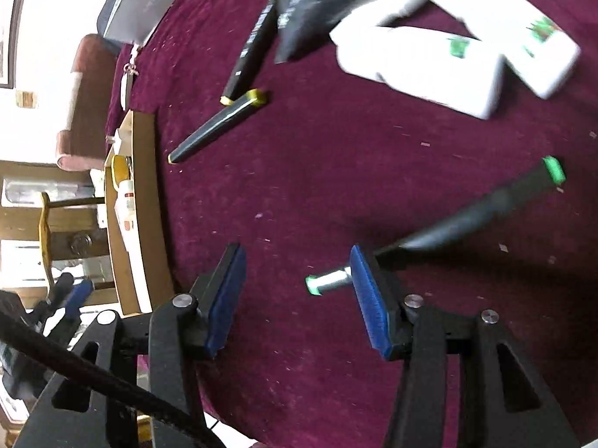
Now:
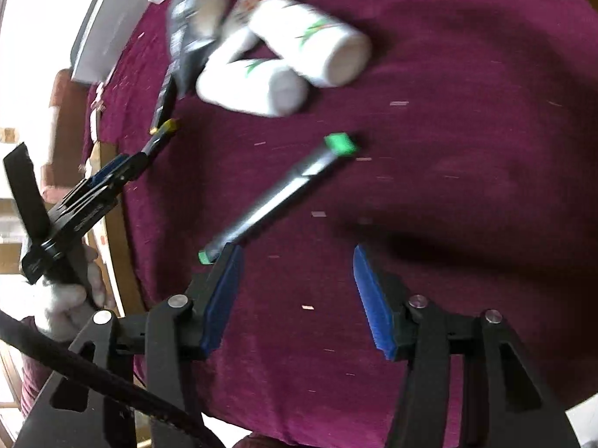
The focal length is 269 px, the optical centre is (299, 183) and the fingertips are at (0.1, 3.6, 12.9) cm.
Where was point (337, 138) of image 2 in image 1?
[553, 163]
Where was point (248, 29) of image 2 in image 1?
out of view
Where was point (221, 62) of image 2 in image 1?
[369, 23]
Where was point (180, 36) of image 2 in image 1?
out of view
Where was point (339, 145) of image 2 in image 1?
[556, 173]
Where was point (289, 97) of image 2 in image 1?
[493, 95]
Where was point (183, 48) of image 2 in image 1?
out of view
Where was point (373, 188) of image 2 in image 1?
[566, 225]
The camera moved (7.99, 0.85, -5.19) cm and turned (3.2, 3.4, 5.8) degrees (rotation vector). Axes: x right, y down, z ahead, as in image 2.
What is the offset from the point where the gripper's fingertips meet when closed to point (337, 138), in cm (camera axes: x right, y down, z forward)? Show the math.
Match in image 1: (553, 163)
Lens distortion: too large to triangulate
Estimated depth ≈ 13.5 cm
Right of the camera = (x - centre x) · depth / focal length = (337 - 299) · 13.5 / 269 = 1.9 cm
Down from the camera = (y - centre y) · depth / focal length = (138 - 183) · 13.5 / 269 = -2.3 cm
Offset = (right, down, depth) - fingertips = (1.9, -2.3, 13.5) - (0.1, 3.6, 12.9) = (1.8, -5.9, 0.6) cm
Between the fingers? no
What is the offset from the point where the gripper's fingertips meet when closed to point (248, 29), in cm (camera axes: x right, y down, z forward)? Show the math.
Match in image 1: out of view, so can't triangulate
Estimated depth ≈ 16.1 cm
Right of the camera ≈ -3.5 cm
Down from the camera ≈ -10.7 cm
Offset = (right, down, depth) - fingertips = (-3.5, -10.7, 16.1) - (0.1, 3.6, 12.9) = (-3.6, -14.3, 3.2) cm
Between the fingers? no
